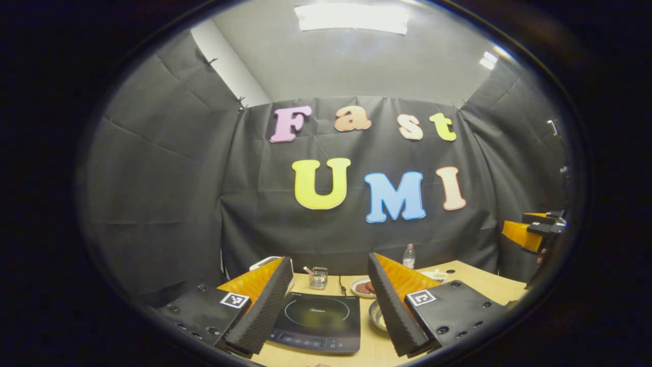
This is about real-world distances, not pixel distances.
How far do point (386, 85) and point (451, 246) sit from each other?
2589mm

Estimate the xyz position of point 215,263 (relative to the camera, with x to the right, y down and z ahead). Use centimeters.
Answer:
(-68.4, 54.7, 73.0)

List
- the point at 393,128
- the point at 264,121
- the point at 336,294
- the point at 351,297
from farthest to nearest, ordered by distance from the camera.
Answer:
the point at 264,121
the point at 393,128
the point at 336,294
the point at 351,297

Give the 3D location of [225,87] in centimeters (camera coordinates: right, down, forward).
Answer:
(-85.7, -95.4, 94.3)

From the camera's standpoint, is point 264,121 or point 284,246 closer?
point 284,246

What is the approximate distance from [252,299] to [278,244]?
2.987 feet

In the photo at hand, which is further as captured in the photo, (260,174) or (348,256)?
(260,174)

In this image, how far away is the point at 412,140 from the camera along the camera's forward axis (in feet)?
3.27

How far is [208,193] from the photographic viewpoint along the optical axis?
2.704ft

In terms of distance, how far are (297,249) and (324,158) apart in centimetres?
65.3

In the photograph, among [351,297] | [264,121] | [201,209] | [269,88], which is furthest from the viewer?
[269,88]

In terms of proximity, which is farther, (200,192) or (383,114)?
(383,114)

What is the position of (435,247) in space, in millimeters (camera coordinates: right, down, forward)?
(675, 431, 767)

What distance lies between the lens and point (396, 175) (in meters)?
0.94

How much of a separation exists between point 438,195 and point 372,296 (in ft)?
2.55

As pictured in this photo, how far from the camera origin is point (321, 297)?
0.49m

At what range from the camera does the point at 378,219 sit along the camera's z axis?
888 millimetres

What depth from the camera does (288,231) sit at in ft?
2.97

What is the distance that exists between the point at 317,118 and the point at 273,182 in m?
0.62

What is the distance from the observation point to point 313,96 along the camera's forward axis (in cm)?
243.7

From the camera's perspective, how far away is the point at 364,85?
2102 mm

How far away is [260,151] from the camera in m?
1.05

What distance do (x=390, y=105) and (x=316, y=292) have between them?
152.7 cm
